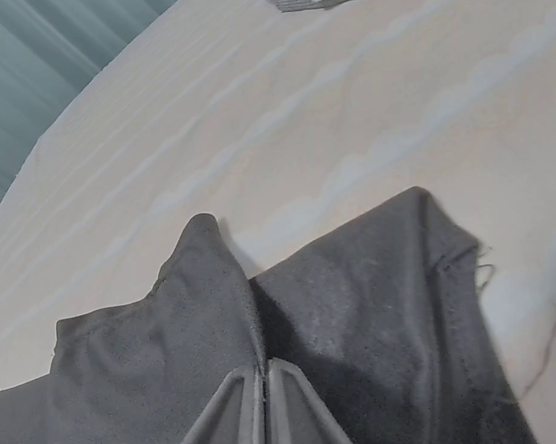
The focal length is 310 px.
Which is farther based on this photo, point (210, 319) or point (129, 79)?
point (129, 79)

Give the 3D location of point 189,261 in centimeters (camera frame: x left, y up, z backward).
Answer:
(4.0, -1.8, -14.0)

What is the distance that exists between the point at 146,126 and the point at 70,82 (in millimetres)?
1486

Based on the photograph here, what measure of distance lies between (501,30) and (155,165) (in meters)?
0.249

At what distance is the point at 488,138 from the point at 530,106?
24 millimetres

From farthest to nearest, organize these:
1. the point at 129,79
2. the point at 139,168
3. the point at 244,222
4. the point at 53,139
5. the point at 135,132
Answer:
the point at 53,139 → the point at 129,79 → the point at 135,132 → the point at 139,168 → the point at 244,222

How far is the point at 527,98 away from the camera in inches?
3.95

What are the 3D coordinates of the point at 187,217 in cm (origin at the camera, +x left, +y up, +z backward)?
(5.3, 0.2, -17.9)

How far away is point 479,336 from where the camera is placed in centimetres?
7.6

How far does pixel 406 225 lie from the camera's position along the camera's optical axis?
3.60 inches

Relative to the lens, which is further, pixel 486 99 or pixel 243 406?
pixel 486 99

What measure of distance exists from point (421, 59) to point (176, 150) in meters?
0.182

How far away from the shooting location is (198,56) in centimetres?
34.2

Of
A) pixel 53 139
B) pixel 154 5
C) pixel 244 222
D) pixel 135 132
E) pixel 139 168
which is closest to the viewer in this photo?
pixel 244 222

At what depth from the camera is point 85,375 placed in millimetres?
138

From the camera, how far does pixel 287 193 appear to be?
0.146m

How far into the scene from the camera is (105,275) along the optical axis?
20.1 centimetres

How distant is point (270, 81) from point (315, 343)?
0.588 ft

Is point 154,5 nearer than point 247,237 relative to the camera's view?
No

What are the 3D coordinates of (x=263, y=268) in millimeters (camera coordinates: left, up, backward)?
(6, -20, -132)

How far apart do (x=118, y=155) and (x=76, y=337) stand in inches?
8.55

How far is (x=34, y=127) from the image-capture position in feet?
4.694

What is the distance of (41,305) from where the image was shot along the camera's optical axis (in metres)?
0.245
